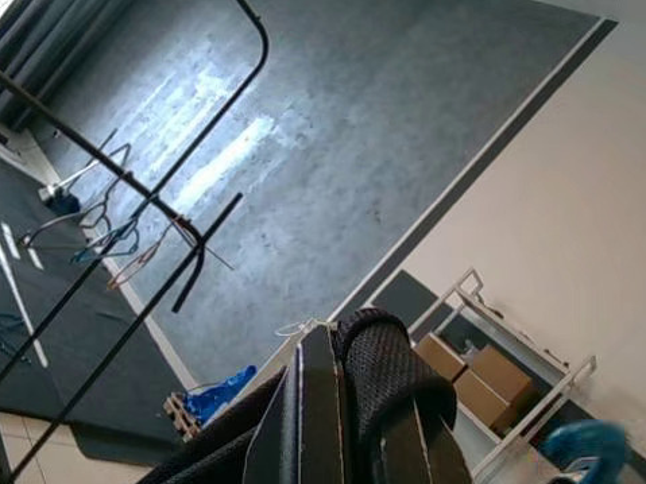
Question: Depth reading at point [339, 348]? Tell me briefly.
Answer: Around 9.1 centimeters.

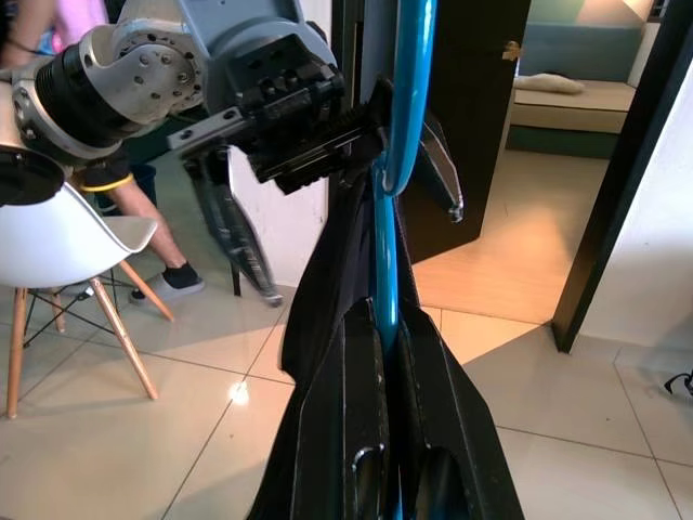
Question: Depth reading at point [212, 63]? Tell me briefly.
Answer: Around 19.6 centimeters.

